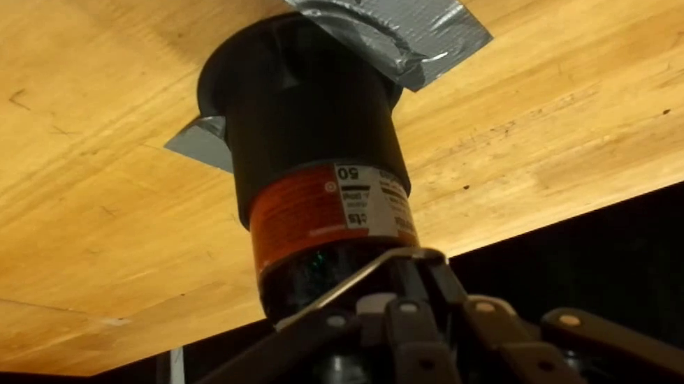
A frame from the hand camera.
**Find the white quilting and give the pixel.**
The camera can't see the white quilting from here.

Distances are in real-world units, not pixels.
**How far is the point at (166, 188) from the point at (591, 65)?**
11 inches

**Can the camera see the jar right now?**
yes

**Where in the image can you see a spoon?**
The camera can't see the spoon from here.

**Is the black holder farther from the camera than the point at (17, 341), or is it the other way around?**
the point at (17, 341)

